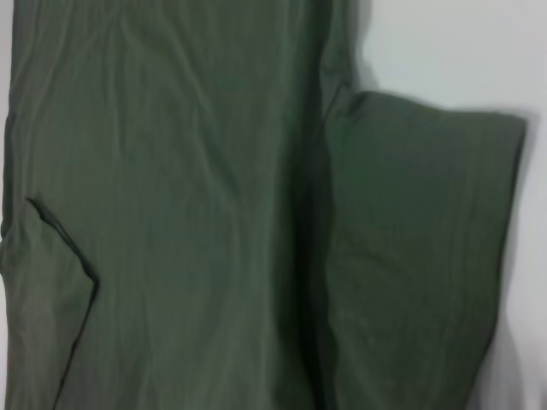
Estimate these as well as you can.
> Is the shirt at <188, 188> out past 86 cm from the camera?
No.
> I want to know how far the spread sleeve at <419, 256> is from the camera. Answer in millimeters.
222 mm.
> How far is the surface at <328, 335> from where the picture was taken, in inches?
9.9 in.
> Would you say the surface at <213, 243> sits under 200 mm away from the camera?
No.
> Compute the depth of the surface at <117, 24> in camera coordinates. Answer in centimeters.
45.6 cm.
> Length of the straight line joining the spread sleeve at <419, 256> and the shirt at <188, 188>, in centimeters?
18.0 cm.
